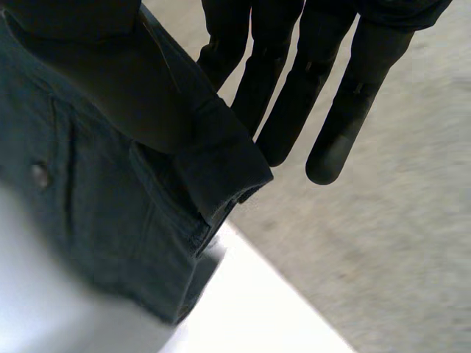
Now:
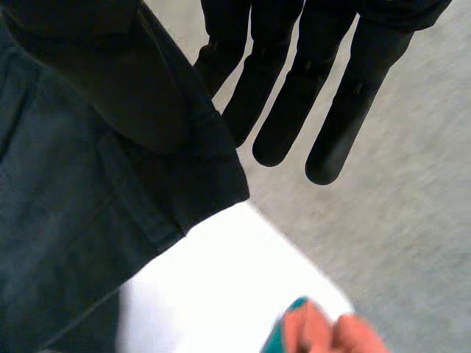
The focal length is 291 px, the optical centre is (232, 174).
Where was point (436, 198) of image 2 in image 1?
out of view
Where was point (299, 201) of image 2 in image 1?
[334, 253]
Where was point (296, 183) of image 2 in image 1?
[331, 233]
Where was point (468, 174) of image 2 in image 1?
out of view
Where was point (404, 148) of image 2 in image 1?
[458, 198]
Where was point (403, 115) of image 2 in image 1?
[456, 162]
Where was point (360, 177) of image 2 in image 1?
[406, 229]
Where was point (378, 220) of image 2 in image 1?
[429, 280]
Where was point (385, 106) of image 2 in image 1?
[434, 152]
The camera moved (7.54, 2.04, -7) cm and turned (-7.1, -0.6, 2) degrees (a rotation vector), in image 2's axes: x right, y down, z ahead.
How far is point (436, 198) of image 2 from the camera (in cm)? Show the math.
Match in image 1: out of view, so can't triangulate
Depth by eye ≈ 63.9 cm
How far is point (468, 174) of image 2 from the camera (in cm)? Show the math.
Match in image 1: out of view, so can't triangulate
Depth by eye ≈ 61.0 cm
